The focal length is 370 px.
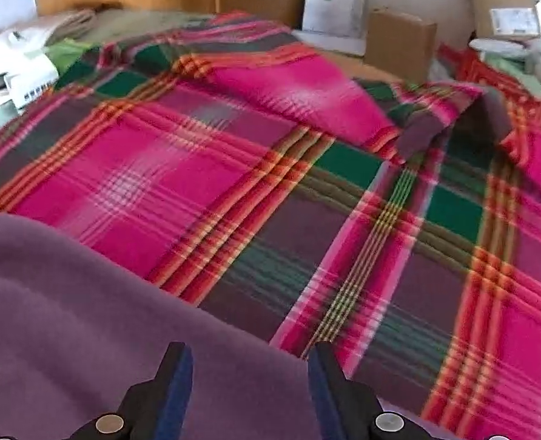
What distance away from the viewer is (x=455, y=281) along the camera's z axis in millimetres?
182

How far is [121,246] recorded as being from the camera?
0.19 metres

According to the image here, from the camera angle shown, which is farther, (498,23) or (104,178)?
(498,23)

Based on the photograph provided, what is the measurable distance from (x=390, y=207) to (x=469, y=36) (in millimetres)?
1079

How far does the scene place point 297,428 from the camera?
0.12 metres

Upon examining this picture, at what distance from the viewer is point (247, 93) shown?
0.28 metres

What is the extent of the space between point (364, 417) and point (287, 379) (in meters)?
0.06

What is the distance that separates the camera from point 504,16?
0.74m

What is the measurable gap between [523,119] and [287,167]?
0.588ft

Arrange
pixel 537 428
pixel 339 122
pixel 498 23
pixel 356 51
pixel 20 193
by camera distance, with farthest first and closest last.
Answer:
pixel 356 51, pixel 498 23, pixel 339 122, pixel 20 193, pixel 537 428

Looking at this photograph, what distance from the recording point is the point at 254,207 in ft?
0.68

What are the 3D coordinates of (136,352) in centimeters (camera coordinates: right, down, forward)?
(-5.4, 5.3, 13.7)

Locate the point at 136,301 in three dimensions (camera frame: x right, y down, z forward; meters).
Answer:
(-0.058, 0.035, 0.151)

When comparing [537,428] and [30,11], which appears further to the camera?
[30,11]

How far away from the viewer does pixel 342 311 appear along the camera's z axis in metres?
0.17

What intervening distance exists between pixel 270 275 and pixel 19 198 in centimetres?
17.4

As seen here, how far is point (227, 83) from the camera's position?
28.1 cm

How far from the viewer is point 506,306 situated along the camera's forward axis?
173 millimetres

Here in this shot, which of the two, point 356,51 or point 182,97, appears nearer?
point 182,97

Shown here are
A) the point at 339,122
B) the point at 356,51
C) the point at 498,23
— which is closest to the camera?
the point at 339,122

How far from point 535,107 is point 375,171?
0.83m

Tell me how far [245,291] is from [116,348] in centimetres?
6.5

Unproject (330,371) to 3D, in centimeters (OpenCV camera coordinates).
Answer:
(1.6, 4.0, 9.4)
